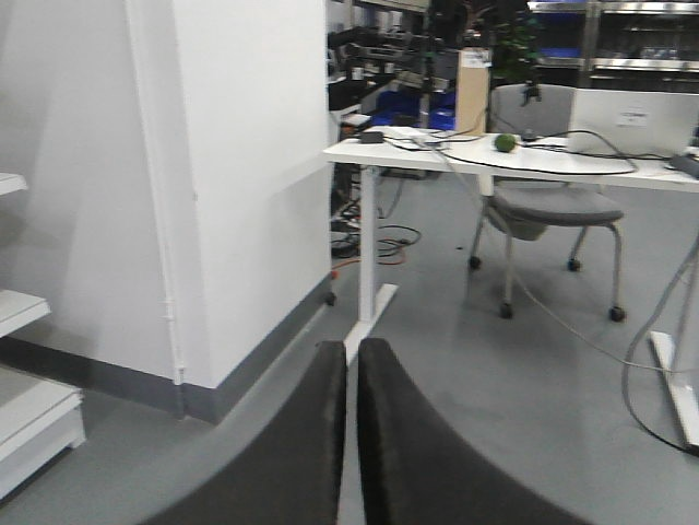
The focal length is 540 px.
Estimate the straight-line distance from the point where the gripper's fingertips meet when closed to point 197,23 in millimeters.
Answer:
1307

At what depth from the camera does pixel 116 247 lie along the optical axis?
56.77 inches

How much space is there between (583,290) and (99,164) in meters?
2.09

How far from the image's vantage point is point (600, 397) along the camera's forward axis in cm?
174.7

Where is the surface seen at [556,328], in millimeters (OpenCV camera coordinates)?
(822, 335, 2176)

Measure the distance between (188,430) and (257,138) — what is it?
2.747 ft

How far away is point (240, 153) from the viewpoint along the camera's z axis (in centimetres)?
143.6

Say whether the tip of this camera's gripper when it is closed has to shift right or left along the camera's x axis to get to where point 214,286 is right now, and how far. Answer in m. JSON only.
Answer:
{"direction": "left", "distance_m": 0.362}

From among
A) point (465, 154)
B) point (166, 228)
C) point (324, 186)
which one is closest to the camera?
point (166, 228)

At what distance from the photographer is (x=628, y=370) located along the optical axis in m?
1.87

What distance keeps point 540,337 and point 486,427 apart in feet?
2.18

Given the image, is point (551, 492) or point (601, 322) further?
point (601, 322)

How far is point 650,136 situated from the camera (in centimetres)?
150.6

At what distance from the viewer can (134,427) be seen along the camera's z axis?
150.8 cm

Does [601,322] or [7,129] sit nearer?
[7,129]

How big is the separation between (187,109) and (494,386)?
128.5cm

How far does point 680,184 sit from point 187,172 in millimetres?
1157

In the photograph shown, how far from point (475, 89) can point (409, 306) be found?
93.4 centimetres

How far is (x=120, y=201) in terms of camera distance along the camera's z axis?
1.39 m

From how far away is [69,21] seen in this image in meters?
1.28

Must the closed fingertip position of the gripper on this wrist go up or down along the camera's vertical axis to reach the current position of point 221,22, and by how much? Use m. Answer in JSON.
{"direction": "up", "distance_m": 0.576}

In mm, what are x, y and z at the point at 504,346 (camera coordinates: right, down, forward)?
(578, 382, 2047)

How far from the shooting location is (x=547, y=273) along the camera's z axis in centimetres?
266.2

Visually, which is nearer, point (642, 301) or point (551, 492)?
point (551, 492)

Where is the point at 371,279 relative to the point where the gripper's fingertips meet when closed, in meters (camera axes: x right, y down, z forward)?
(0.086, 0.109, 2.051)

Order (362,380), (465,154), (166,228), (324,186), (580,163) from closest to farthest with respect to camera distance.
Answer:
(362,380) → (166,228) → (580,163) → (465,154) → (324,186)

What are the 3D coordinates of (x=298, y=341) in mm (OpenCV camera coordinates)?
(-189, 353, 1968)
